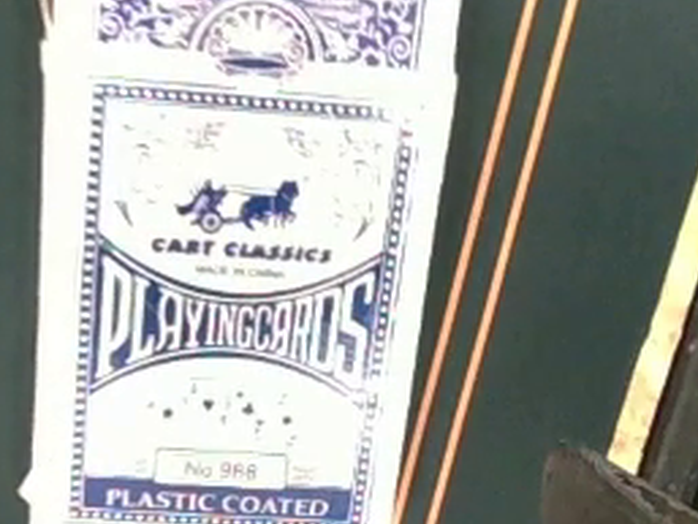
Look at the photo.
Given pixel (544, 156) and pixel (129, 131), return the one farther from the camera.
pixel (544, 156)
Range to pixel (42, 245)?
about 0.189 m
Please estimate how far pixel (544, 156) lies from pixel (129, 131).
about 0.078 m
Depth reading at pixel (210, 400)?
about 0.199 m
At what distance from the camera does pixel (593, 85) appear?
about 0.214 m
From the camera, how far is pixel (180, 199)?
about 0.189 m
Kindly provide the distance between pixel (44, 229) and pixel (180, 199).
about 0.023 m
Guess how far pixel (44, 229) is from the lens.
about 0.188 m
